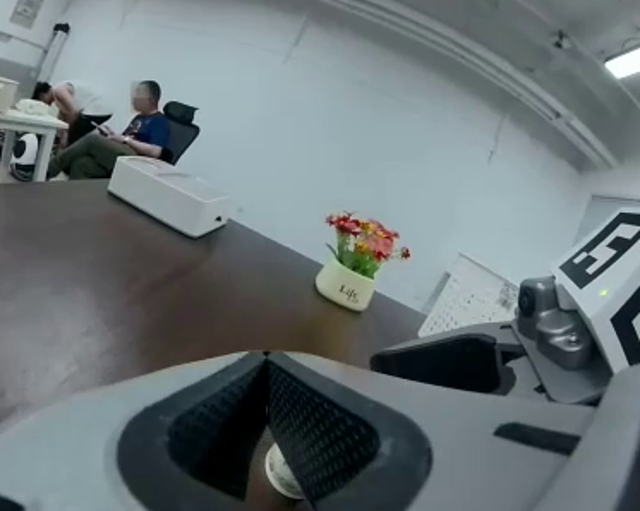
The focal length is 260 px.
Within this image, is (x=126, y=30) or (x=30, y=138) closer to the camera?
(x=30, y=138)

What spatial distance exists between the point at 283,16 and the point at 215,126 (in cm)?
153.9

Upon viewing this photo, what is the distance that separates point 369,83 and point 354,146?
0.72 meters

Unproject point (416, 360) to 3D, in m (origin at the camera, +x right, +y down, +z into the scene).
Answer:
(0.076, 0.082, 0.199)

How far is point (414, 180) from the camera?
8.640ft

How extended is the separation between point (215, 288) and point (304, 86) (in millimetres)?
2748

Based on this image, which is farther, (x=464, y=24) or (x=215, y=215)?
(x=464, y=24)

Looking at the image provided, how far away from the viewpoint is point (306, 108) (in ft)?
8.11

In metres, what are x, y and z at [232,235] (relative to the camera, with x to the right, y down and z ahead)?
(-0.216, -0.047, 0.615)

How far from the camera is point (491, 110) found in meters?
2.45

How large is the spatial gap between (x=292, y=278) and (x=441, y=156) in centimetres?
264.5

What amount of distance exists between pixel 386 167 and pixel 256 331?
2605mm

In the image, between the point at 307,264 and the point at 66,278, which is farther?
the point at 307,264

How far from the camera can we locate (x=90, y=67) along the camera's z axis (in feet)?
7.28

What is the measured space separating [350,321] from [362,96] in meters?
2.65

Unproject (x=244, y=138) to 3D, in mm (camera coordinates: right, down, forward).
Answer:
(-790, -1285, 2540)

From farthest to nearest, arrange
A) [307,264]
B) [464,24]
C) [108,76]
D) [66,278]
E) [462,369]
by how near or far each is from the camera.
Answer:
[108,76] > [464,24] > [307,264] > [66,278] > [462,369]

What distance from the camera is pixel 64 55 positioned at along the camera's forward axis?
2.12 metres

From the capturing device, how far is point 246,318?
35.2 cm

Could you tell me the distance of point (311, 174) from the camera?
103.67 inches

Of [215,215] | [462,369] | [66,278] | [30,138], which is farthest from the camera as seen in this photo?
[30,138]

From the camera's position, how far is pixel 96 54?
7.125 feet

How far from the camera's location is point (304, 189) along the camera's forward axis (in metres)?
2.68
